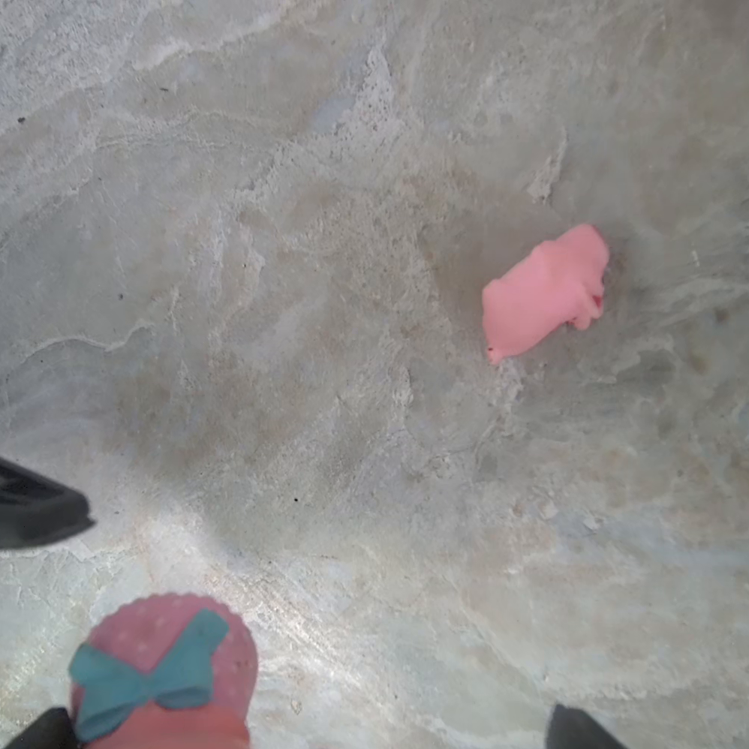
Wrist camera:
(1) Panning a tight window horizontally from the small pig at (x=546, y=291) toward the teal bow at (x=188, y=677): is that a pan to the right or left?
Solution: left
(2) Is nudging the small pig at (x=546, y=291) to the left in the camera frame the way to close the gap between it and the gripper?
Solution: yes
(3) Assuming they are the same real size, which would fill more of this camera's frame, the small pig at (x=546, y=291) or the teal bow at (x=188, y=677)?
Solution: the teal bow
